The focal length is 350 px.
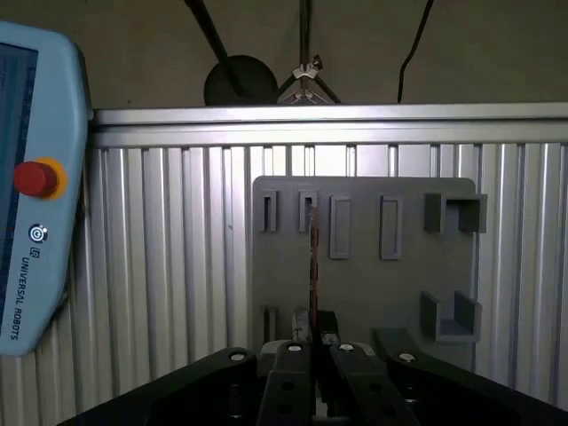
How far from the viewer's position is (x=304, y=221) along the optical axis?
322 mm

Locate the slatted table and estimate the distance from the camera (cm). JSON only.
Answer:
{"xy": [178, 267], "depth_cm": 34.4}

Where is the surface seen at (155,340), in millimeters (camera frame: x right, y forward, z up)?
(-130, 352, -125)

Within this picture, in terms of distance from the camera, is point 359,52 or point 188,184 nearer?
point 188,184

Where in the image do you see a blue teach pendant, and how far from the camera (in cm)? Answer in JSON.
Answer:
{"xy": [35, 196], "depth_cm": 30.3}

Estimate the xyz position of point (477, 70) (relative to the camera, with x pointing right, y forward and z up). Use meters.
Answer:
(0.640, 1.154, 0.486)

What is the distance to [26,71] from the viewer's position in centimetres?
29.5

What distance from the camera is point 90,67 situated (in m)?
1.202

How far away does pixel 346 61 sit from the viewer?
3.767 ft

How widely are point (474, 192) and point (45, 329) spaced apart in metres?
0.443

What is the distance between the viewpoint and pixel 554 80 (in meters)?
1.152

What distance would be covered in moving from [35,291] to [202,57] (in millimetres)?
1064

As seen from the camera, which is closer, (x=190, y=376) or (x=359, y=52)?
(x=190, y=376)

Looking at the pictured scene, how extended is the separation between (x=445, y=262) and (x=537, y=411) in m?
0.264

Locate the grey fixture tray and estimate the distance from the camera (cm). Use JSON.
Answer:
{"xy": [364, 284], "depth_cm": 33.1}

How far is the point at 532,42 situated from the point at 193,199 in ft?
4.373

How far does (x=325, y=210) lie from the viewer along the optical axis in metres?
0.324

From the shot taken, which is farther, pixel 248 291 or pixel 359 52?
pixel 359 52

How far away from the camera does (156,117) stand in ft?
1.098

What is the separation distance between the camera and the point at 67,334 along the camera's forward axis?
35.3 cm
